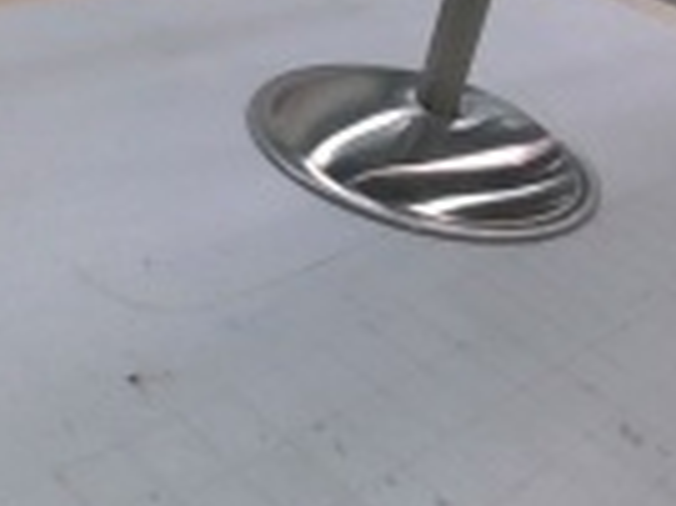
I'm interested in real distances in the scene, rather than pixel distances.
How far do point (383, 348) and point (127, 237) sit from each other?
0.09m

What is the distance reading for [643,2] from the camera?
732mm

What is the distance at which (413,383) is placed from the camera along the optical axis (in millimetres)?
329

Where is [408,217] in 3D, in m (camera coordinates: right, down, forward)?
(0.025, -0.013, 0.406)

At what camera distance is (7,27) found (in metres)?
0.48

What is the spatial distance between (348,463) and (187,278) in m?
0.09

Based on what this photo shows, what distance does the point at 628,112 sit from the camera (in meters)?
0.55

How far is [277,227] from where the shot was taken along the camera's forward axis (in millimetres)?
386

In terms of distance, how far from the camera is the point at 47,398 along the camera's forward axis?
0.29 meters

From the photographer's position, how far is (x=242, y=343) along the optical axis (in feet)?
1.07

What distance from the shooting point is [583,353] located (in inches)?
14.31

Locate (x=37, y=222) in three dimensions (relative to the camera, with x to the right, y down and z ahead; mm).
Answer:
(-101, -10, 357)

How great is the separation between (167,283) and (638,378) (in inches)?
6.03

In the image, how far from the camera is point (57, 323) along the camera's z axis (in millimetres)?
316

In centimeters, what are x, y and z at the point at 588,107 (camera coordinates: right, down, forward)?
(12.1, -7.1, 54.6)
